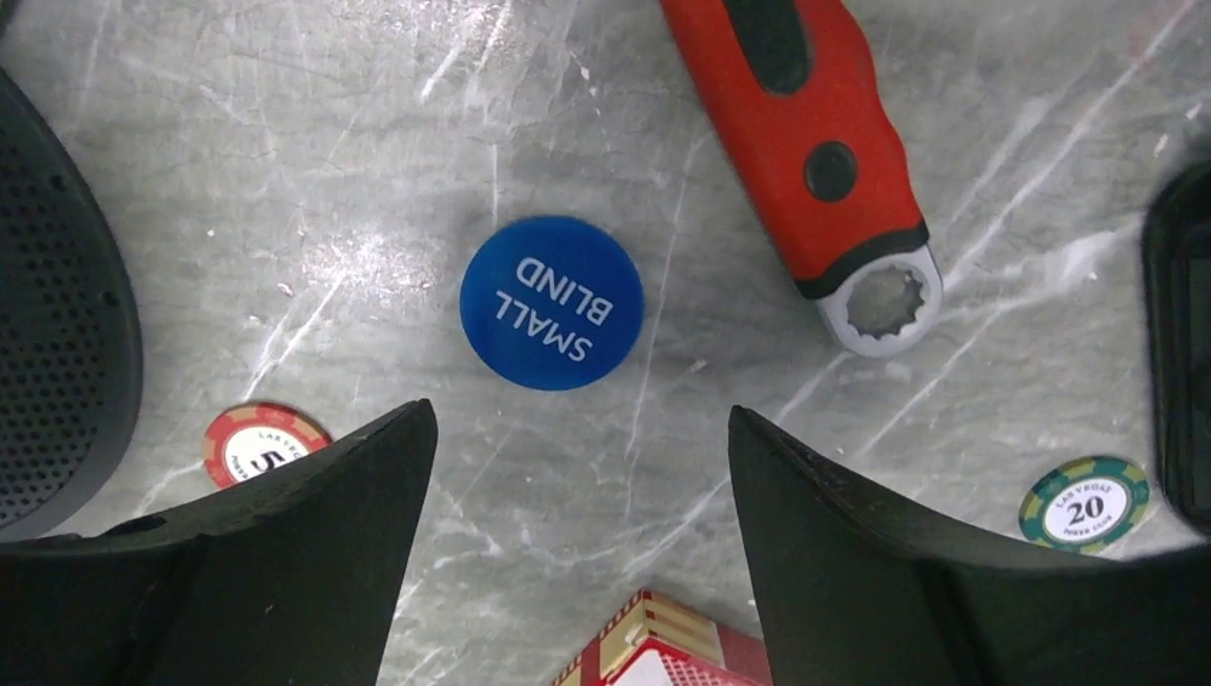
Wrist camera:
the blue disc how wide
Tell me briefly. 49 mm, roughly.
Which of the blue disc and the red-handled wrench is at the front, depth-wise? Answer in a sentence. The closer one is the red-handled wrench.
